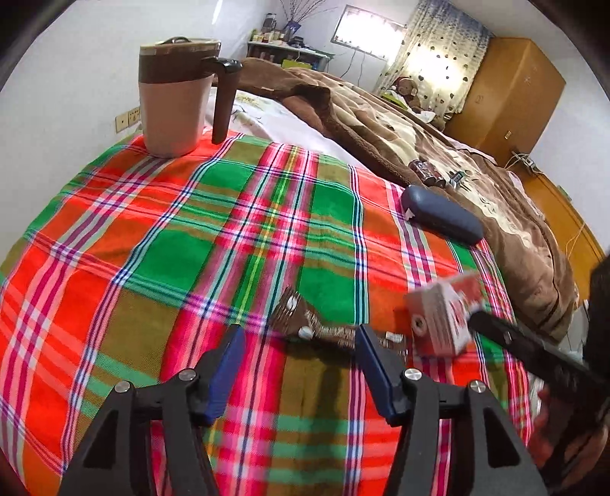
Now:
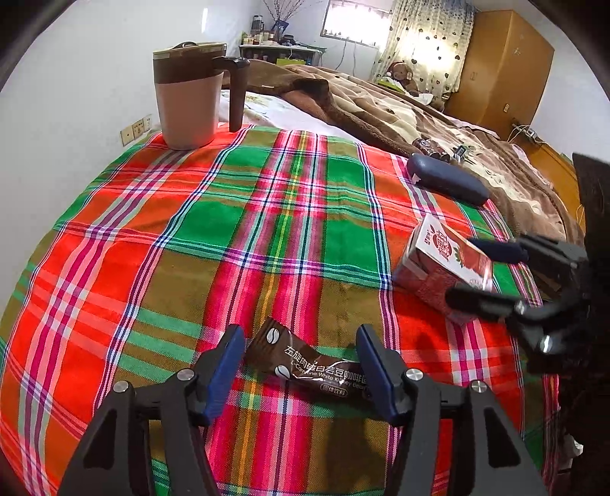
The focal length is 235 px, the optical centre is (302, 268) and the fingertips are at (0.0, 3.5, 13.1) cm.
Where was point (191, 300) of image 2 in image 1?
[148, 351]
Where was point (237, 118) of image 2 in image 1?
[222, 128]
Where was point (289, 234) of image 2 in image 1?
[259, 281]
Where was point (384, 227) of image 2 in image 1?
[367, 277]
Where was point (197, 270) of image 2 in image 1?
[155, 317]
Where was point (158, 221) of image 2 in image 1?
[121, 250]
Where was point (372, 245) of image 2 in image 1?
[351, 300]
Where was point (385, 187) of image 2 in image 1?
[374, 224]
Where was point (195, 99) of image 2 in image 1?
[179, 102]
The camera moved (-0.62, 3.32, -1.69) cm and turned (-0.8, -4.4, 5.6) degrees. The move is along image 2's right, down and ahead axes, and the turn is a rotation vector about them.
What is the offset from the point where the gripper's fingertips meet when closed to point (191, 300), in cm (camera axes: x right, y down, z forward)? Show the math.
Same point in image 1: (148, 351)
Lens distortion: too large to triangulate
Depth by eye ≈ 12.4 cm
Right of the camera ≈ -6.4 cm
Down from the camera ≈ 1.9 cm
Offset = (right, down, depth) - fingertips = (-6.4, 1.9, 12.4) - (0.0, 3.5, 13.1) = (-6.4, -1.6, -0.7) cm
Is that point where the fingertips would close? no
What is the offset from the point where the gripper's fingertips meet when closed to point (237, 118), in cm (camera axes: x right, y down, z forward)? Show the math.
Same point in image 1: (222, 128)
Lens distortion: too large to triangulate
Depth by eye ≈ 21.5 cm
Right of the camera ≈ -7.2 cm
Down from the camera ≈ -16.6 cm
Offset = (right, down, depth) - fingertips = (-7.2, -16.6, 21.5) - (0.0, 3.5, 13.1) = (-7.2, -20.1, 8.4) cm
Is that point where the fingertips would close? no
